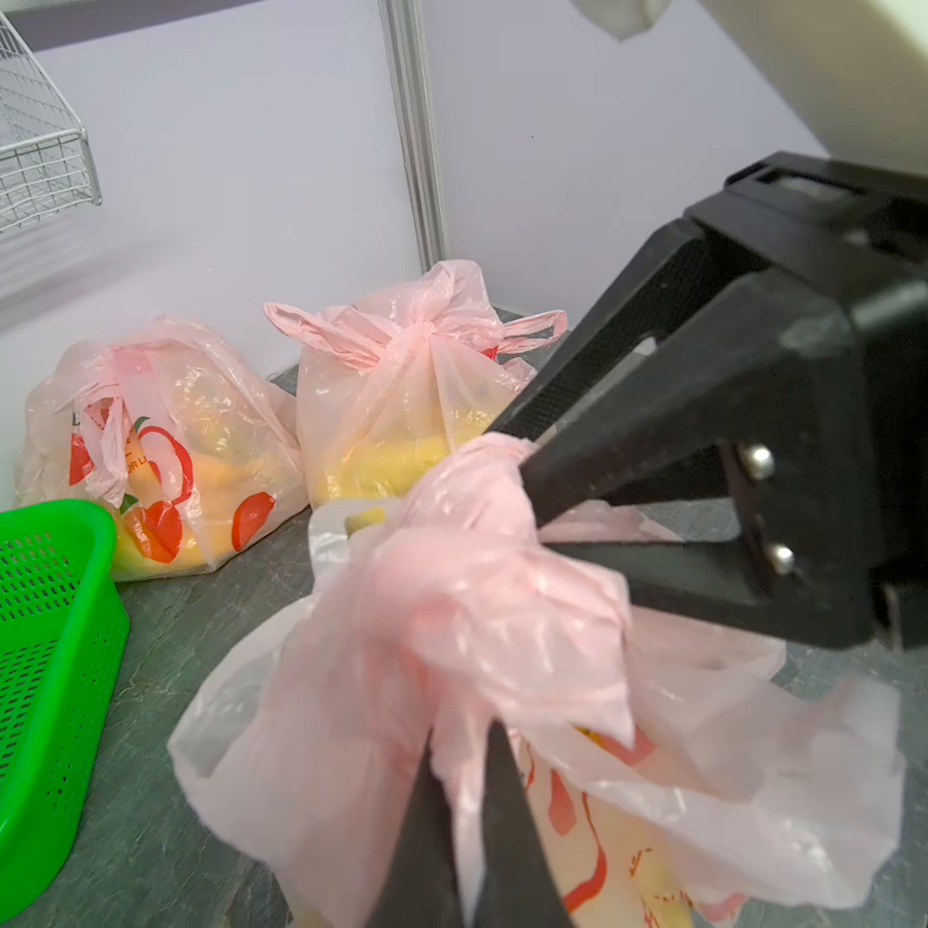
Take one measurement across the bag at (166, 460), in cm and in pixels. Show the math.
Physical size ≈ 21.5 cm
Edge pixels: (57, 366), (256, 538)
Apparent size = √((256 - 57)² + (538 - 366)²) = 263 px
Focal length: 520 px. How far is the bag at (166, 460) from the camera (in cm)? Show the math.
Distance = focal length × physical size / apparent size = 520 × 21.5 / 263 = 42.5 cm
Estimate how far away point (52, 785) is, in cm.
29.3
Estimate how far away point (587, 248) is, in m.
0.664
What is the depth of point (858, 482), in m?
0.079
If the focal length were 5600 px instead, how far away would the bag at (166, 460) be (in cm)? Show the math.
Distance = focal length × physical size / apparent size = 5600 × 21.5 / 263 = 457.8 cm
